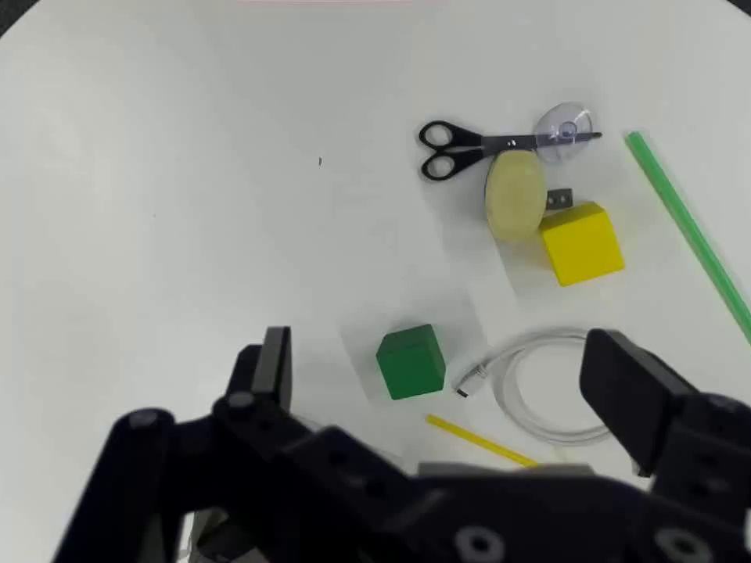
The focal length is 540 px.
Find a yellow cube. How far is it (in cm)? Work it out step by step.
Position in the image: (583, 243)
Endpoints: (569, 210), (592, 279)
Size in pixels = √((592 - 569)² + (279 - 210)²) = 73 px
Actual size ≈ 5.8 cm
Distance from the camera = focal length × actual size / size in pixels = 540 × 5.8 / 73 = 42.9 cm
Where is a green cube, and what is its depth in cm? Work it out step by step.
Position in the image: (411, 364)
Endpoints: (404, 329), (419, 395)
Size in pixels = √((419 - 404)² + (395 - 329)²) = 68 px
Actual size ≈ 6.4 cm
Distance from the camera = focal length × actual size / size in pixels = 540 × 6.4 / 68 = 50.8 cm
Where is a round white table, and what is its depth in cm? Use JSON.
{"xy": [149, 234], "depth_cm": 57.8}
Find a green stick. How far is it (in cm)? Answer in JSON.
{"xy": [709, 258], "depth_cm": 44.3}
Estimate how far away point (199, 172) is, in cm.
54.2
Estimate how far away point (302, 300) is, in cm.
55.3
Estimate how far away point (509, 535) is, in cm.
7.3
